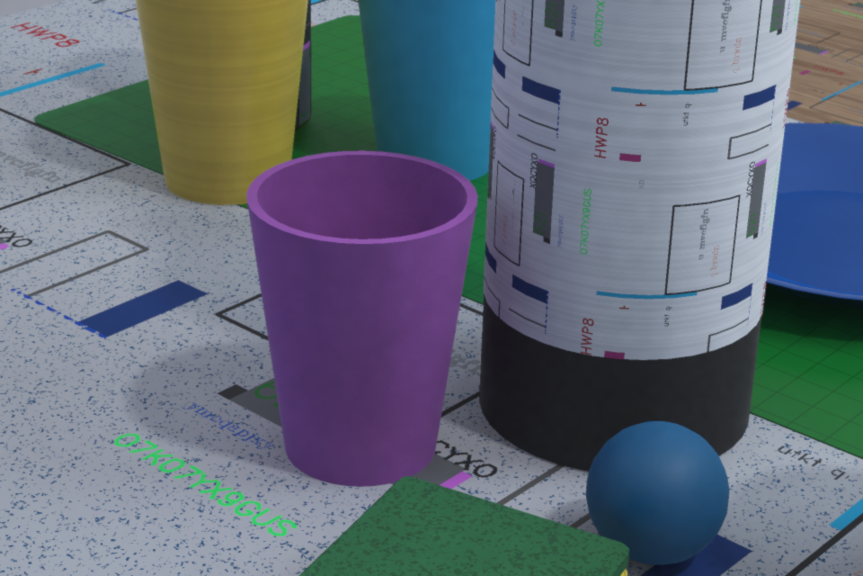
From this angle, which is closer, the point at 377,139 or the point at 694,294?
the point at 694,294

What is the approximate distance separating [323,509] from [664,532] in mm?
104

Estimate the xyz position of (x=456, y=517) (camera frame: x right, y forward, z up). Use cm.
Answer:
(0.7, 47.5, -6.1)

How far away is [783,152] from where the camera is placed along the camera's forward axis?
2.436ft

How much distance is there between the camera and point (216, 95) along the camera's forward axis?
0.686 meters

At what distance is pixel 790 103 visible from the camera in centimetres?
306.1

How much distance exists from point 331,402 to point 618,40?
0.133 metres

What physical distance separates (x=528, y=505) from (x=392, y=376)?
57 mm

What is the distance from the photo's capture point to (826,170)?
73.8 centimetres

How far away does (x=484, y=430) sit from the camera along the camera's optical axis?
0.563 meters

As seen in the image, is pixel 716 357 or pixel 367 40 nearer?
pixel 716 357

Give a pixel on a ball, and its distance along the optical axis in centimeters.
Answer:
[658, 492], 47.7 centimeters

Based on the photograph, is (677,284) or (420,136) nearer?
(677,284)

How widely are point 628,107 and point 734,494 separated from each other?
12.6cm

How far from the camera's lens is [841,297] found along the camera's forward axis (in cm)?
60.9

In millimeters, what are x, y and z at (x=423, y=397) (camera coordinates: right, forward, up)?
(-2, 524, -32)

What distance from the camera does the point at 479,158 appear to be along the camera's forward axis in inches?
29.08

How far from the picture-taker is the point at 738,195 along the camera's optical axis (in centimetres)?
50.9
